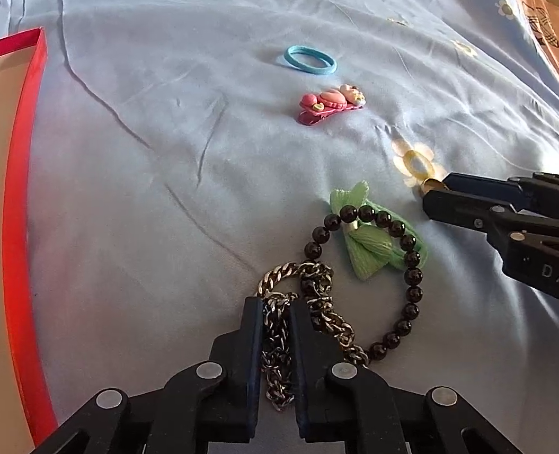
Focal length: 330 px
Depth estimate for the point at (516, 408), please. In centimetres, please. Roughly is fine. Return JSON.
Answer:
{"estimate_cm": 11}
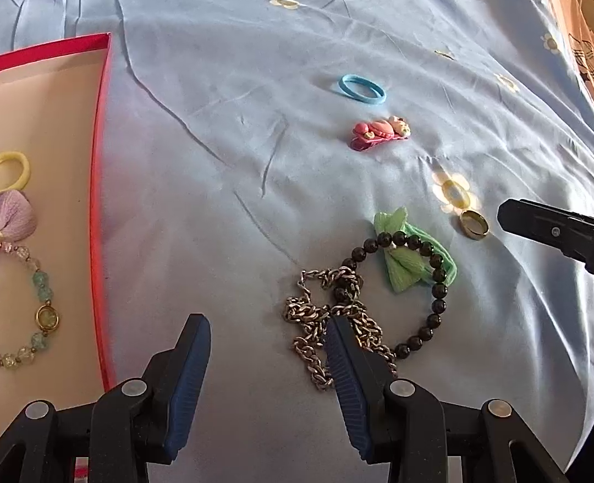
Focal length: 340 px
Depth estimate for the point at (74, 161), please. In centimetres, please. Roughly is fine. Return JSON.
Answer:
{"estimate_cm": 16}
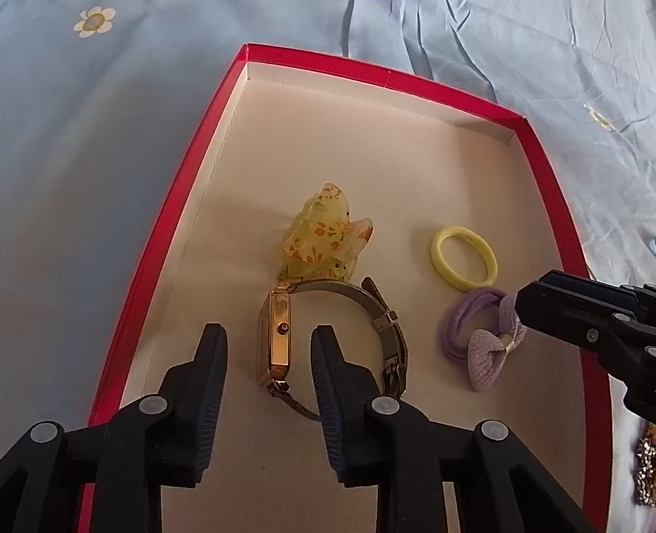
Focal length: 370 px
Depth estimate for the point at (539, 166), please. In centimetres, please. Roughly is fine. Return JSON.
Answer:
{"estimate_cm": 22}
